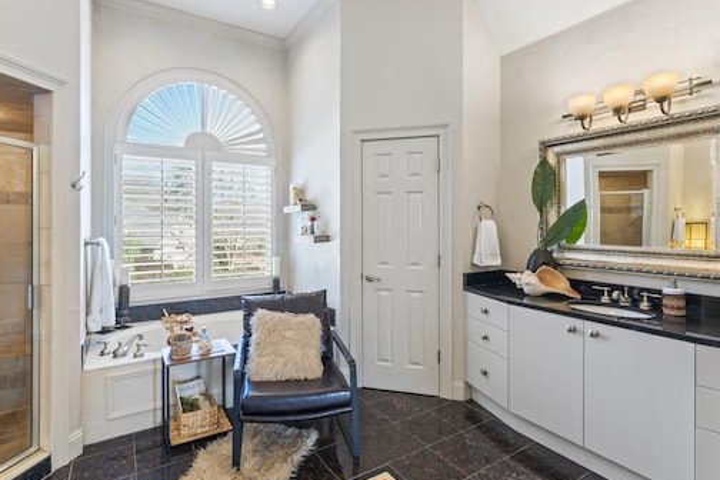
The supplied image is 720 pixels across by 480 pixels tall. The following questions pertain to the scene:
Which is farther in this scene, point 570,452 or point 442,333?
point 442,333

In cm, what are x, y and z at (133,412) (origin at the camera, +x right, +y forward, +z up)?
(-150, 232, -113)

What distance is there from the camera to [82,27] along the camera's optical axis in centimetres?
202

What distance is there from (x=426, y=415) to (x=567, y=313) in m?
1.22

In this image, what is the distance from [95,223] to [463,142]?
309 centimetres

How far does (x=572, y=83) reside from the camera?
266 centimetres

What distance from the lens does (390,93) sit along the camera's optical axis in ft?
9.55

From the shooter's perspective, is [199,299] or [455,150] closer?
[455,150]

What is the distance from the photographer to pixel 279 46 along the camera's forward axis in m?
3.81

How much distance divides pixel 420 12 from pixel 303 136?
150cm

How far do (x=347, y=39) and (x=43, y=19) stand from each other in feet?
6.72

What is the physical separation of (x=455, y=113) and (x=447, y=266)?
1186 millimetres

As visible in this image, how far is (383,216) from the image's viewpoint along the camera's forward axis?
3029 millimetres

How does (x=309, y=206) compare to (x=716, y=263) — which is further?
(x=309, y=206)

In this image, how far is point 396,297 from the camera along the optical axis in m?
3.04

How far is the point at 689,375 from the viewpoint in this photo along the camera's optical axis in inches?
71.1

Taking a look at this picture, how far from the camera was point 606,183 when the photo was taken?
254 cm

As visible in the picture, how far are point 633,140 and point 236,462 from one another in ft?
10.0

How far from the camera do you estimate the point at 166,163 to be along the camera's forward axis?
3231mm

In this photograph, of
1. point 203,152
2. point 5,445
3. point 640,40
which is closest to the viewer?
point 5,445

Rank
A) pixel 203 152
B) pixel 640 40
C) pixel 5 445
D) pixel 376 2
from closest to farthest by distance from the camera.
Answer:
pixel 5 445, pixel 640 40, pixel 376 2, pixel 203 152

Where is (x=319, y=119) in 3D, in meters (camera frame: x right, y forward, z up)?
(-0.39, 3.30, 1.13)

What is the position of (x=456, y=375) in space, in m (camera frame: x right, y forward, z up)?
(0.73, 2.95, -1.05)
